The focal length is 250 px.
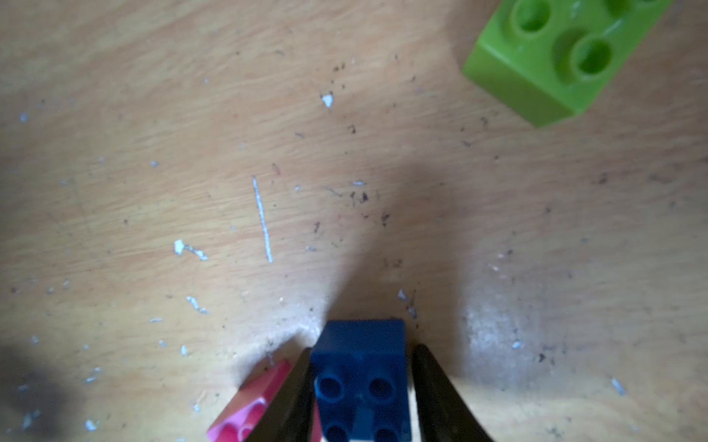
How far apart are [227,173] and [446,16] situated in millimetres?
95

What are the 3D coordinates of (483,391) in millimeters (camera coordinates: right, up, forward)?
(48, -61, 94)

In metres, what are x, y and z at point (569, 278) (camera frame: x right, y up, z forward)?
(0.072, -0.019, 0.084)

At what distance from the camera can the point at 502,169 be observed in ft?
0.272

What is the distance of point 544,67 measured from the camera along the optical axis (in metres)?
0.061

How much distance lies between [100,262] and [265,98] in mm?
109

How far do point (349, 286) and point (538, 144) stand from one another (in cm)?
8.0

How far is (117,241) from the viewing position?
0.372 ft

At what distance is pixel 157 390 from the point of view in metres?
0.122

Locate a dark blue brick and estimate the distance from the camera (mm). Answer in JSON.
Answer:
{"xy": [359, 382], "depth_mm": 78}

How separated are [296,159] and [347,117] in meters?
0.024

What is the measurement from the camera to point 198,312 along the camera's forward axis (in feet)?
0.365

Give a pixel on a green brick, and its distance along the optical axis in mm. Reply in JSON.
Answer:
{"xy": [562, 58], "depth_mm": 59}

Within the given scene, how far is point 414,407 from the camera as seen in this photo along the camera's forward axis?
98 mm

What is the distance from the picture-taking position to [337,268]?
97 millimetres

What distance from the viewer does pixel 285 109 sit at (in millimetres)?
92
